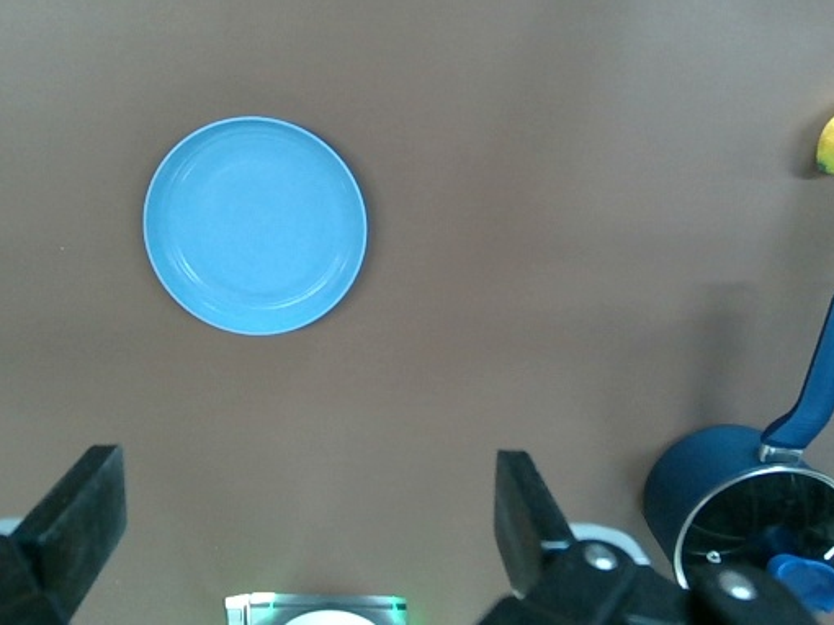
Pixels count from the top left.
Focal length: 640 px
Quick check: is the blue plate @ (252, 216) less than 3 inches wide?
no
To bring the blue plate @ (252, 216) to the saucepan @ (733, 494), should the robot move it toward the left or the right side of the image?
right
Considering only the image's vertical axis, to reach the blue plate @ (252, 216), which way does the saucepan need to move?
up
